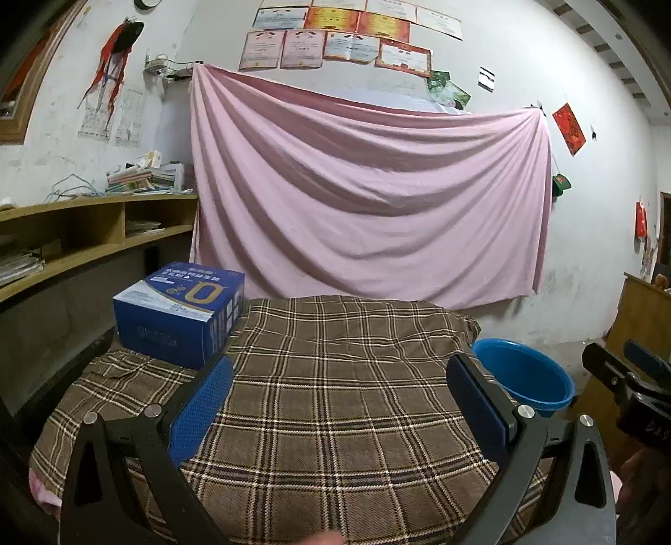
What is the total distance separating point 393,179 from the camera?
1017 mm

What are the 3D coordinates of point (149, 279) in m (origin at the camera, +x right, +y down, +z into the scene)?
(-0.275, -0.004, 0.305)

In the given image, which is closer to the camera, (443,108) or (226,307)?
(226,307)

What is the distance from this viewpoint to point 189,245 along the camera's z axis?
1.066m

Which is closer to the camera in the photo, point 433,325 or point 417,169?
point 433,325

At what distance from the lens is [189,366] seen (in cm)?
26.0

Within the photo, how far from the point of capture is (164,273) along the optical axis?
341 millimetres

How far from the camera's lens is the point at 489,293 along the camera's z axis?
115.4 centimetres

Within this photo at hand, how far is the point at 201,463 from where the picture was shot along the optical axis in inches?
5.65

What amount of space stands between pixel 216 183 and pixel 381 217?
703mm

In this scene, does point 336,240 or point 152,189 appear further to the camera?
point 336,240

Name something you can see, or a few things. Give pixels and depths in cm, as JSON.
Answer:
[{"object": "blue box", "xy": [178, 312], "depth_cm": 25.0}, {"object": "plaid-covered table", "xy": [336, 356], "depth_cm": 34.0}]

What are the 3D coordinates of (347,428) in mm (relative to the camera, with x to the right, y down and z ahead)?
(10, 136, 213)

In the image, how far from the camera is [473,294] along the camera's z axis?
3.771 ft

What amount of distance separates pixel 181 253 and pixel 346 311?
3.280 ft

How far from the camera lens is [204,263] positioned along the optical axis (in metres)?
1.004

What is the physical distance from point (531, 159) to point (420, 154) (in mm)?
697

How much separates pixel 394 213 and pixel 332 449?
101.3 centimetres
